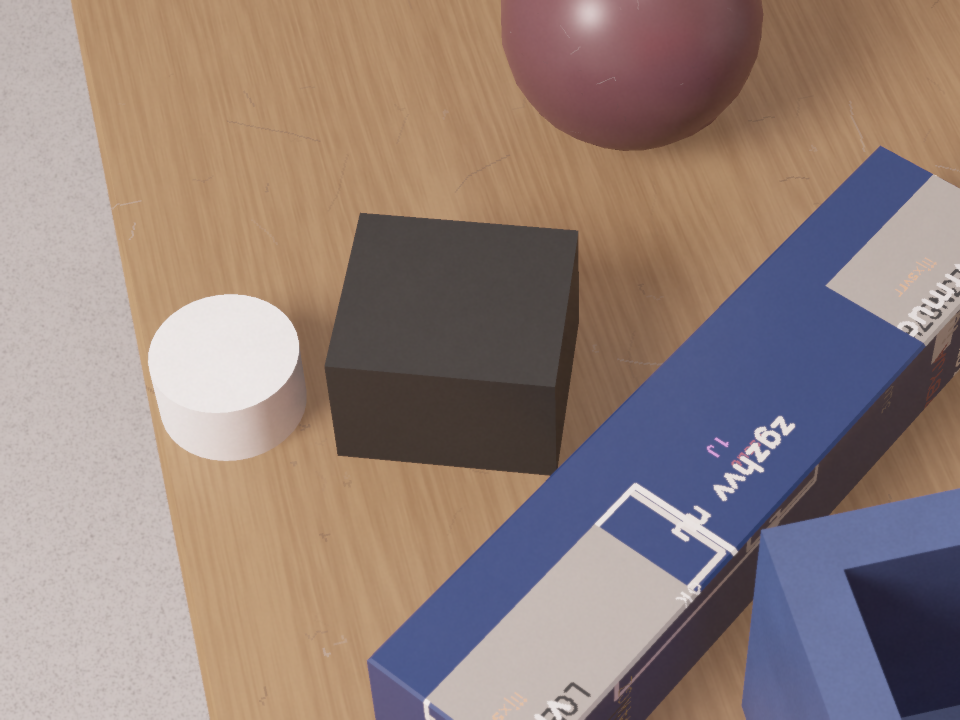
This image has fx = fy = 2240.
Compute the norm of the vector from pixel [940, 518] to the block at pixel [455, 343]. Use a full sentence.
In the real scene, pixel [940, 518] and the block at pixel [455, 343] are separated by 5.4 in, point to point.
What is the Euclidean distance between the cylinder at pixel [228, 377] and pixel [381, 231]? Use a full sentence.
Taking depth into account, the cylinder at pixel [228, 377] and pixel [381, 231] are 2.1 in apart.
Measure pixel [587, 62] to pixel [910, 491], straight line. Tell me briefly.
As the crow flies, pixel [587, 62] to pixel [910, 491] is 5.6 in.
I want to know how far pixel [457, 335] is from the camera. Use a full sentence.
From where the picture was taken, pixel [457, 335] is about 21.9 in away.
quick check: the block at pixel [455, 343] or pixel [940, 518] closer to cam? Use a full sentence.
Of the block at pixel [455, 343] and pixel [940, 518], the shallower in depth is pixel [940, 518].
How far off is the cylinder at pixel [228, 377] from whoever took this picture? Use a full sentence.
The cylinder at pixel [228, 377] has a depth from the camera of 22.5 in.
